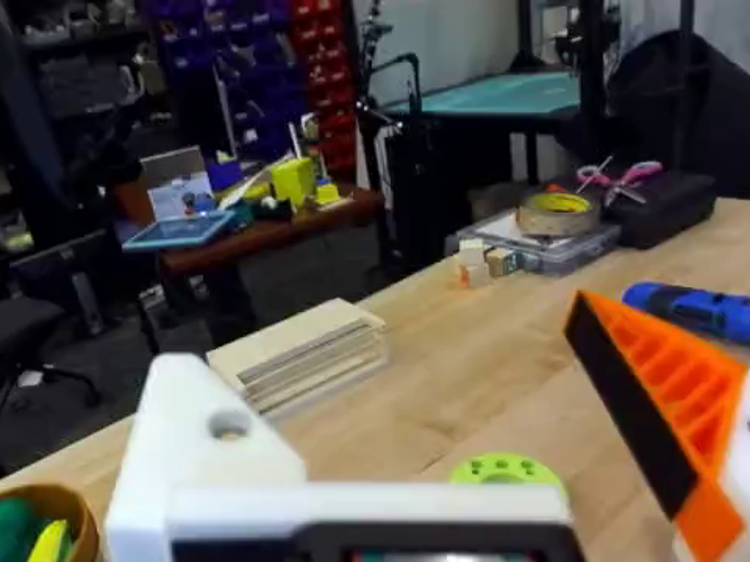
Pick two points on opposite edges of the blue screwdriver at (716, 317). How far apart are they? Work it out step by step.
Real span ≈ 4.0 cm
Endpoints: (714, 334), (721, 294)
Span in the image = √((721 − 714)² + (334 − 294)²) = 41 px
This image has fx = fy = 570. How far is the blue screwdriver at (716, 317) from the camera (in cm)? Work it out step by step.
Distance from the camera = focal length × real span ÷ span in the image = 570 × 4.0 ÷ 41 = 55.6 cm
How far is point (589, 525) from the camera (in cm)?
40.7
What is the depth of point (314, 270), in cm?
340.2
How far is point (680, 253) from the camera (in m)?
0.752
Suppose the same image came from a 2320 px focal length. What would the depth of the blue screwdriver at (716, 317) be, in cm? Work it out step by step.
Distance from the camera = focal length × real span ÷ span in the image = 2320 × 4.0 ÷ 41 = 226.3 cm
